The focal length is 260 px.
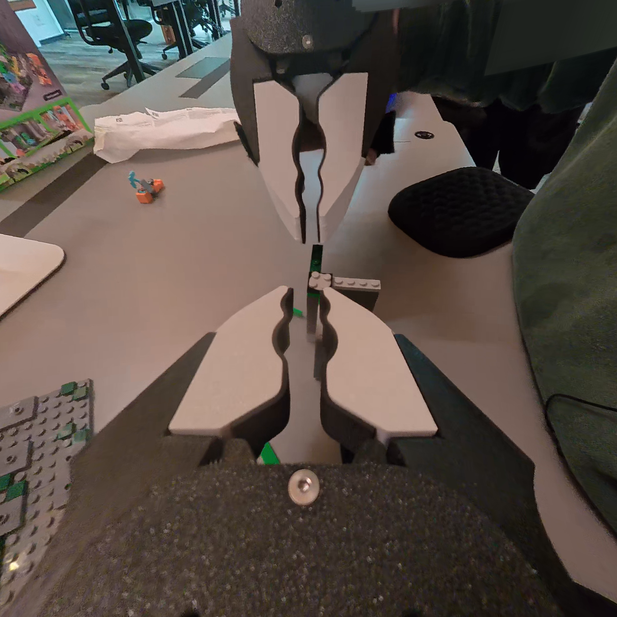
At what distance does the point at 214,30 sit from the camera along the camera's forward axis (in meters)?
3.602

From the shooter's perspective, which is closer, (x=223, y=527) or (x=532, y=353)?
(x=223, y=527)

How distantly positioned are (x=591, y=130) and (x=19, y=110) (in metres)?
0.651

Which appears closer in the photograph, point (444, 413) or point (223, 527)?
point (223, 527)

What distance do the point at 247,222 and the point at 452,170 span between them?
288 mm

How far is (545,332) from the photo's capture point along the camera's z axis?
0.190 meters

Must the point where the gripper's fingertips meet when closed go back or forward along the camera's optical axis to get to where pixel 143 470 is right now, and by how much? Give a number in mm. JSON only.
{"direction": "back", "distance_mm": 89}

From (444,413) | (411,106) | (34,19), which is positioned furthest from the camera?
(34,19)

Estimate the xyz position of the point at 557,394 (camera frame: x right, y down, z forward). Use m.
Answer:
(0.162, 0.056, 0.169)

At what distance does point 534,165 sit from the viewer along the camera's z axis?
2.613ft

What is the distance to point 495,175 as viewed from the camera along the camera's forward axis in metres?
0.346

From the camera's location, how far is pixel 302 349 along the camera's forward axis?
0.707ft

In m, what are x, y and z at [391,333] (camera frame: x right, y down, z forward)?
(0.031, 0.009, 0.096)

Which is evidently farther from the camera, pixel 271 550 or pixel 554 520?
pixel 554 520

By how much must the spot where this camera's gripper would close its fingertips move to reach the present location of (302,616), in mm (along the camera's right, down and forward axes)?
(0, 52, -108)

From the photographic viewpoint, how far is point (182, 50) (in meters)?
3.133

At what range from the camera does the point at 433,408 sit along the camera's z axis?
2.70 inches

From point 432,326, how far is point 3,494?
31.1 cm

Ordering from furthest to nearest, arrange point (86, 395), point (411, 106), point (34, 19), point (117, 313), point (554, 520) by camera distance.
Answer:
1. point (34, 19)
2. point (411, 106)
3. point (117, 313)
4. point (86, 395)
5. point (554, 520)

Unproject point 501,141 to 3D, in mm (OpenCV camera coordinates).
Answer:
(587, -506, 786)

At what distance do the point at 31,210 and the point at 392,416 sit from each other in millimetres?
479

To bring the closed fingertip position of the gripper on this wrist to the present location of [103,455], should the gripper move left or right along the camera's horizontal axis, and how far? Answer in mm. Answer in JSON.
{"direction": "left", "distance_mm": 43}

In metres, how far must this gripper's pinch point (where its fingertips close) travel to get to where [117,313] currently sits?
0.195

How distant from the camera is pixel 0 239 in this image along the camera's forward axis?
28.7 centimetres

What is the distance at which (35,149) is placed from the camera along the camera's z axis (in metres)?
0.371

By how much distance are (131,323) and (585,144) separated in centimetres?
40.9

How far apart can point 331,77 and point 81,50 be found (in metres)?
5.950
